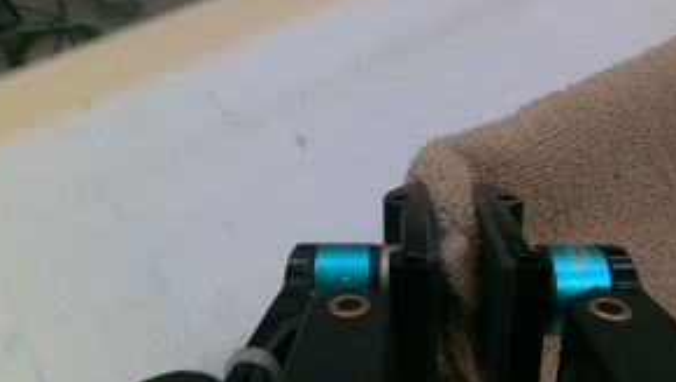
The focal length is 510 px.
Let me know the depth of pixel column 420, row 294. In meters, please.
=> ~0.079 metres
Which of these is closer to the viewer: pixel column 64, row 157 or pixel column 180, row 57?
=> Pixel column 64, row 157
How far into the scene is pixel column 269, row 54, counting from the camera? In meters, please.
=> ~0.310 metres
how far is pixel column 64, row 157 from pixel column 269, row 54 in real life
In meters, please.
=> ~0.122 metres
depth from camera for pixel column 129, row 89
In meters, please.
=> ~0.300 metres
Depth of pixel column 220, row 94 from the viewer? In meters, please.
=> ~0.293 metres
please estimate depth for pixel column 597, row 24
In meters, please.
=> ~0.312 metres
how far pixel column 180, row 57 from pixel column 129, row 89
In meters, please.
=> ~0.036 metres
